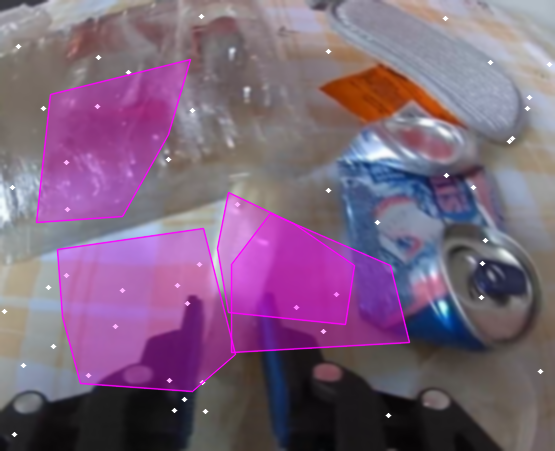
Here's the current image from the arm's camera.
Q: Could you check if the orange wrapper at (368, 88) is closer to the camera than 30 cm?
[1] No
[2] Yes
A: 2
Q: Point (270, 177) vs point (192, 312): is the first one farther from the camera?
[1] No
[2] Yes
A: 2
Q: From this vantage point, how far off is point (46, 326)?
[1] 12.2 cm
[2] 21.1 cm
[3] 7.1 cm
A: 1
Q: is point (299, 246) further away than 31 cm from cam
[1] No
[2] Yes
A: 1
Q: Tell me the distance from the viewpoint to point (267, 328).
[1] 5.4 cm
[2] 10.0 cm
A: 2
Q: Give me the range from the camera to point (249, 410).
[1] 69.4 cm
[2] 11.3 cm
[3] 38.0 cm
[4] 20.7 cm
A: 2
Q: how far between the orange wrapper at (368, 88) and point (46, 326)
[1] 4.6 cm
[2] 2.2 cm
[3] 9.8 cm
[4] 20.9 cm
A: 4
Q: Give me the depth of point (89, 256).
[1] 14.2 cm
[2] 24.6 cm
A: 1
